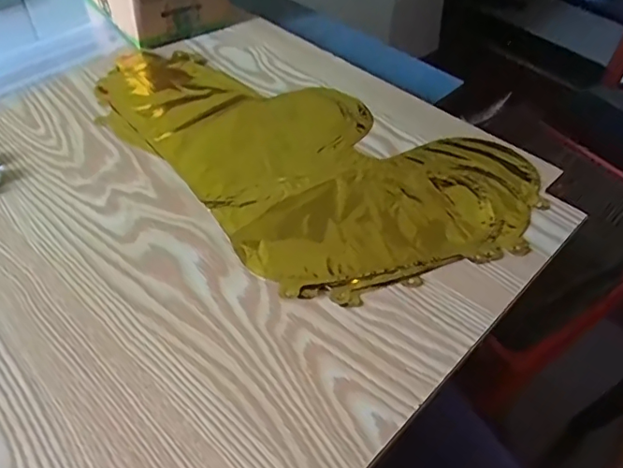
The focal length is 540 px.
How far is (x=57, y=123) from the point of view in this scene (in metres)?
0.542

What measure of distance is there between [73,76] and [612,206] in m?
0.856

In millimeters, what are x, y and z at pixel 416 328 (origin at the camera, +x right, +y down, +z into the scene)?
(75, 67, 385)

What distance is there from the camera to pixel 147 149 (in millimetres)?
516

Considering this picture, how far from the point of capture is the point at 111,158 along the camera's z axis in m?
0.505

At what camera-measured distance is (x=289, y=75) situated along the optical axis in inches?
24.38

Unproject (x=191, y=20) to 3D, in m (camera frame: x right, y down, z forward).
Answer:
(-0.149, -0.264, 0.665)

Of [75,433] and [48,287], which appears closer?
[75,433]

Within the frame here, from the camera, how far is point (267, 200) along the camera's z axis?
0.454m

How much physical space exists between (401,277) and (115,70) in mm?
409

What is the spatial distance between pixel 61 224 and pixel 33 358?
126 millimetres

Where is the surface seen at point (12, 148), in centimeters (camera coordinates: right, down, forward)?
(-28.1, -8.0, 50.6)

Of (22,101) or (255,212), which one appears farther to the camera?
(22,101)

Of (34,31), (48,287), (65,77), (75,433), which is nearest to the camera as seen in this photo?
(75,433)

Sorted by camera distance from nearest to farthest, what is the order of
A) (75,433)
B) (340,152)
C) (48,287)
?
(75,433)
(48,287)
(340,152)

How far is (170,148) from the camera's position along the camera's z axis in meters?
0.513

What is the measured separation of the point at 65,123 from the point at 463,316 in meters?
0.425

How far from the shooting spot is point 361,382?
0.354 metres

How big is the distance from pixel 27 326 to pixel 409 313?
271 millimetres

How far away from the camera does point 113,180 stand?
1.583 feet

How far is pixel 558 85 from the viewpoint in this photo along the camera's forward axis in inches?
85.94

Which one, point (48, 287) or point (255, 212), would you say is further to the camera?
point (255, 212)

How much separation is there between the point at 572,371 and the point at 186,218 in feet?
3.770
